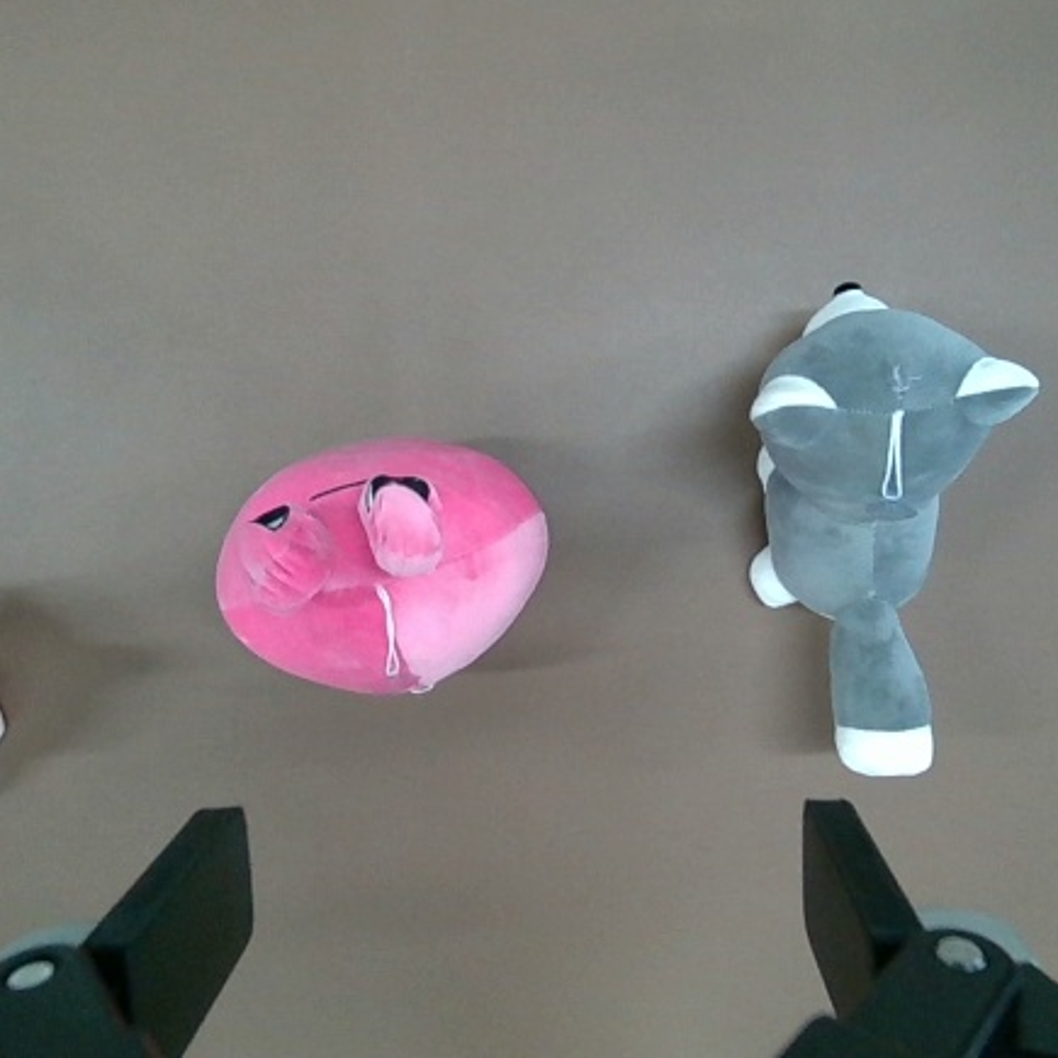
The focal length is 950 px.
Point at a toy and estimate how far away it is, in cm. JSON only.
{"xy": [385, 558], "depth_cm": 44.8}
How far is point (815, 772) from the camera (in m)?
0.628
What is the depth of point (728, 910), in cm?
63.5
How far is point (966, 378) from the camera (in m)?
0.458
